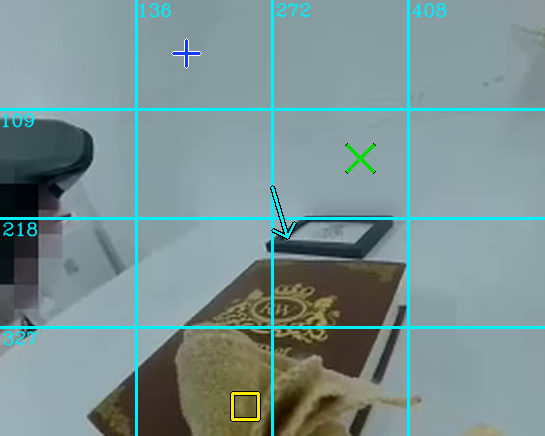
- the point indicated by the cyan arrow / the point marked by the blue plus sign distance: 40 centimetres.
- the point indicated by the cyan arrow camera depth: 48 centimetres.
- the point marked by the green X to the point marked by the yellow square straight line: 43 centimetres.
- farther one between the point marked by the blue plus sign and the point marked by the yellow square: The point marked by the blue plus sign.
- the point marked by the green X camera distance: 45 centimetres.
